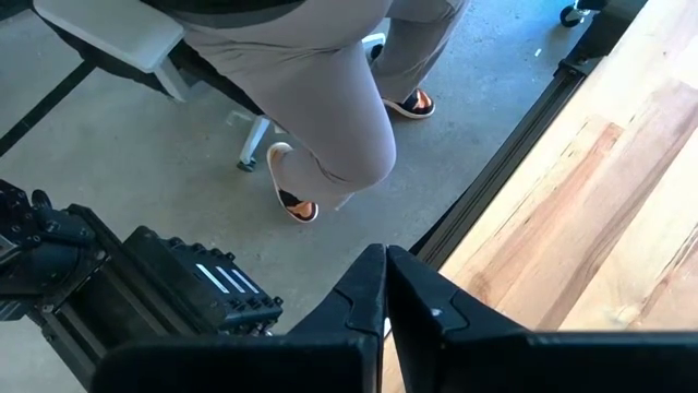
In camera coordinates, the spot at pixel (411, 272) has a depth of 0.3 feet.
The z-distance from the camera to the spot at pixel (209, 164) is 4.1 feet.
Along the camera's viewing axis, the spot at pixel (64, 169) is 4.3 feet out.
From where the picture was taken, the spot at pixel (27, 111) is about 4.7 feet away.
